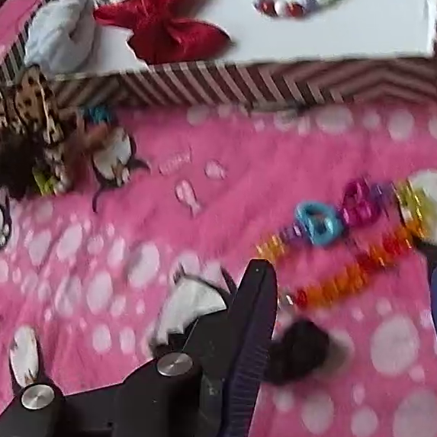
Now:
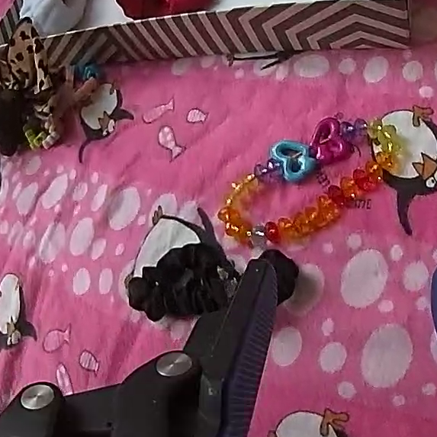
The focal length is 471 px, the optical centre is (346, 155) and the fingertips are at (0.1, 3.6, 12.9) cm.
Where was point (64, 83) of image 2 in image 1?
[75, 130]
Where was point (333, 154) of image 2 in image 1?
[361, 218]
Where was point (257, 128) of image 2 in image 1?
[280, 186]
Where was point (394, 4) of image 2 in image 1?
[423, 62]
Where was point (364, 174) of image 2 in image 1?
[393, 240]
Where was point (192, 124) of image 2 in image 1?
[212, 179]
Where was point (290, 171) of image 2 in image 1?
[316, 233]
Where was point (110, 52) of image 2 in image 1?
[122, 96]
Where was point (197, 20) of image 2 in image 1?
[215, 71]
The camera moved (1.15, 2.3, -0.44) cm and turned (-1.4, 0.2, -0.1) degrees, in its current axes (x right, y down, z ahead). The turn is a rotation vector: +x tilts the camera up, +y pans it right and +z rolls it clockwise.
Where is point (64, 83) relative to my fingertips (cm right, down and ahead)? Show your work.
In image 1: (75, 130)
Lens distortion: too large to triangulate
Estimated depth ~ 25.4 cm
Right of the camera ~ -17.6 cm
Down from the camera ~ -4.5 cm
From the fingertips = (right, down, depth) - fingertips = (-17.6, -4.5, 25.4) - (0.1, 3.6, 12.9) = (-17.7, -8.1, 12.5) cm
Between the fingers? no
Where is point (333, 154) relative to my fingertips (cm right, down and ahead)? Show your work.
In image 1: (361, 218)
Lens distortion: small
With the camera's turn undone = (361, 218) rotated by (1.4, -0.2, 0.1) degrees = (359, 206)
Disparity in y = 206 - 154 = 52 px
Pixels from centre = 206 - 155 = 51 px
Depth = (focal length * move down - pixels from centre * move ahead) / disparity = (471 * 2.3 - 51 * (-0.44)) / 52 = (1083.3 - (-22.44)) / 52 = 1105.74 / 52 = 21.3 cm
Right of the camera = (x - centre x) * depth / focal length = (333 - 346) * 21.3 / 471 = -0.6 cm
Down from the camera = (y - centre y) * depth / focal length = (154 - 155) * 21.3 / 471 = 0.0 cm
From the fingertips = (right, down, depth) - fingertips = (-0.6, 0.0, 21.3) - (0.1, 3.6, 12.9) = (-0.7, -3.6, 8.4) cm
Between the fingers? no
